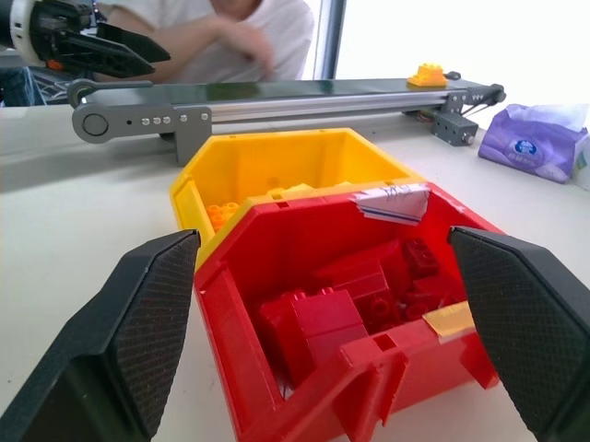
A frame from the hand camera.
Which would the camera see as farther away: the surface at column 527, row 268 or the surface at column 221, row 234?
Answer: surface at column 221, row 234
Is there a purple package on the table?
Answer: Yes, there is a purple package on the right side of the table.
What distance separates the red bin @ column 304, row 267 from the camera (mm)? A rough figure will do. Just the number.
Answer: 232
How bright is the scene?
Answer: The scene is brightly lit, with a washed-out white background at the upper right.
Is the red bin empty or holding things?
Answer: The red bin is holding several red pieces.
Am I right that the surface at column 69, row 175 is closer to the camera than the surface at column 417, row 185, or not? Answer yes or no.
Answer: no
